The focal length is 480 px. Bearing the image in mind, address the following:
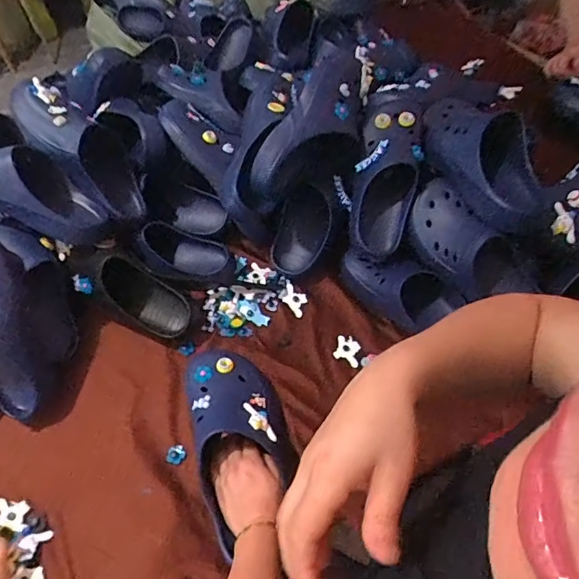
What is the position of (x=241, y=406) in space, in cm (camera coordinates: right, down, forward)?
(-6.6, 15.9, 64.8)

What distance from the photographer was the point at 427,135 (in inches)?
29.88

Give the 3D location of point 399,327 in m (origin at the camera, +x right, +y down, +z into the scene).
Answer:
(0.178, 0.062, 0.774)

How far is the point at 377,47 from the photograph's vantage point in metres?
0.991

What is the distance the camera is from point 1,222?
0.731 metres

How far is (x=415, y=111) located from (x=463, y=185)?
165 mm

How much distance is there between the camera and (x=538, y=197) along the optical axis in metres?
0.716

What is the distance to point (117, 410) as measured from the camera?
718 millimetres

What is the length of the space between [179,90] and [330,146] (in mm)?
393

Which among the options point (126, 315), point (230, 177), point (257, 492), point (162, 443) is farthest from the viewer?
point (230, 177)

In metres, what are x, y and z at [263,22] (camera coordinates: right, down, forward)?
(-0.068, -0.688, 1.230)

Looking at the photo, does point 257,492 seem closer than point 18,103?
Yes

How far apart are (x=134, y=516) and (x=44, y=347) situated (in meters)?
0.283

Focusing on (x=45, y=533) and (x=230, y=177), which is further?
(x=230, y=177)

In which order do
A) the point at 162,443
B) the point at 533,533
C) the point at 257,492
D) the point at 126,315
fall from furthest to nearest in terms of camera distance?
the point at 126,315 > the point at 162,443 > the point at 257,492 > the point at 533,533

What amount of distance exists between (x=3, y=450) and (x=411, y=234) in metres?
0.704

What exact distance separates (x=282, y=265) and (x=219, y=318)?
14.5 centimetres

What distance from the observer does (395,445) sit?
30.7 cm

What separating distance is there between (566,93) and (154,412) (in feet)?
3.123

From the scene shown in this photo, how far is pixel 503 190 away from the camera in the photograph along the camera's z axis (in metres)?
0.705

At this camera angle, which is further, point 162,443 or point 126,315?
point 126,315

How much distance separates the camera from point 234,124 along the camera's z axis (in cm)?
95.0

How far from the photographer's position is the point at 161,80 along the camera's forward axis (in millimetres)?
946
